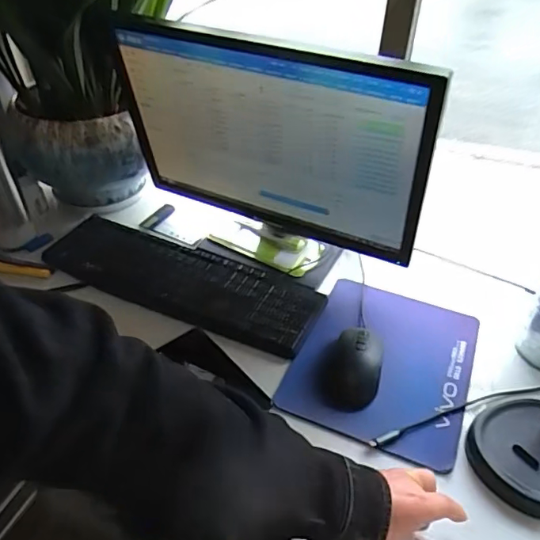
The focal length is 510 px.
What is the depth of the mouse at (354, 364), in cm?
61.2
